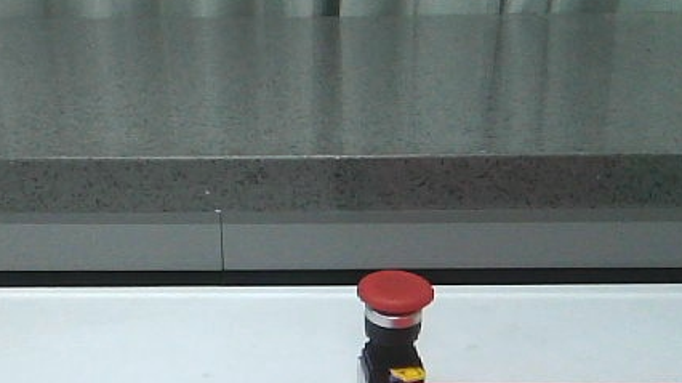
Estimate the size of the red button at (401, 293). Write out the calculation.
Real size: about 3.7 cm
Edges: (359, 293), (434, 293)
Size in the image = 434 - 359 = 75 px
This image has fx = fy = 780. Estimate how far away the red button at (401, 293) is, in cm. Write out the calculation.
Distance from the camera = focal length * real size / size in the image = 780 * 3.7 / 75 = 38.5 cm
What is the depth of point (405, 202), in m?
0.530
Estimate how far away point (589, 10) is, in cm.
111.2
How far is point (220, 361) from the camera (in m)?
0.477
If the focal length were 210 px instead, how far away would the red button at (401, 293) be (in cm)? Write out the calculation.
Distance from the camera = focal length * real size / size in the image = 210 * 3.7 / 75 = 10.4 cm
